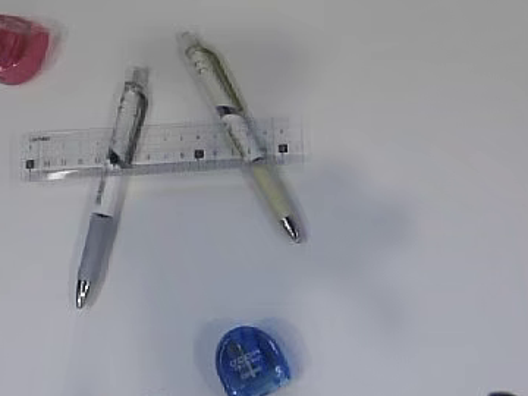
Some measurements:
What's the distance to the blue pencil sharpener located at (251, 360) from the camera position, in cm? Answer: Roughly 39.3 cm from the viewpoint.
need width of the blue pencil sharpener located at (251, 360)
Report lengths in cm. Answer: It's about 3.6 cm across.
i need the depth for the pink pencil sharpener located at (12, 44)
Report lengths in cm. Answer: It's about 43.4 cm away.
